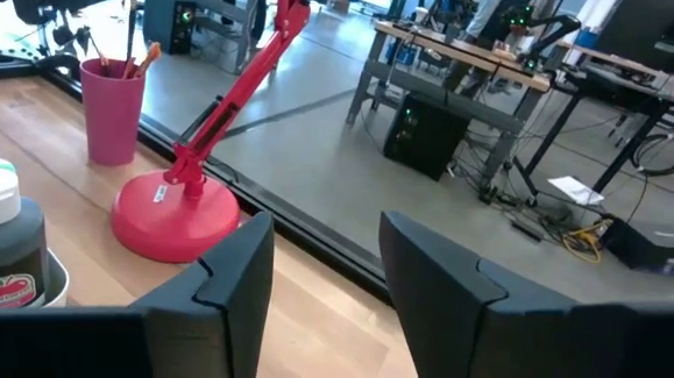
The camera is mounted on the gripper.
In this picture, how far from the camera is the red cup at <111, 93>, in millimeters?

In camera coordinates, the red cup at <111, 93> has a depth of 460 mm.

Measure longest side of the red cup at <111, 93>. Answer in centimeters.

Taking its longest dimension, the red cup at <111, 93> measures about 14 cm.

